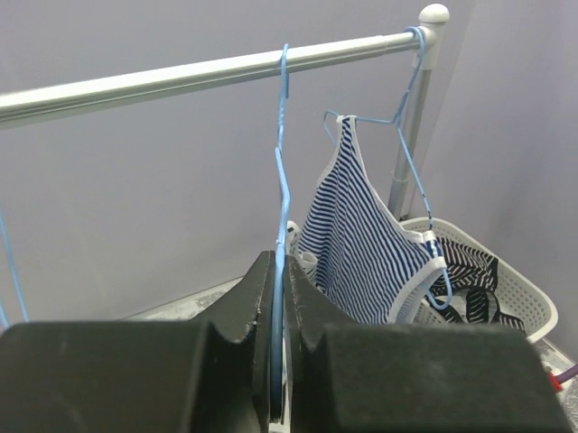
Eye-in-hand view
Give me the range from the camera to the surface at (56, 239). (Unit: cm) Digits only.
58.9
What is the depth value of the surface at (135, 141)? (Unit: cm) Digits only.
56.0
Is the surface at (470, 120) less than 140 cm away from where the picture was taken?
Yes.
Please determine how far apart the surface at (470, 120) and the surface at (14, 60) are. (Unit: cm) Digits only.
83.2
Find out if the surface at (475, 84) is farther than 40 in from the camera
No.
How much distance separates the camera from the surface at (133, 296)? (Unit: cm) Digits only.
73.1
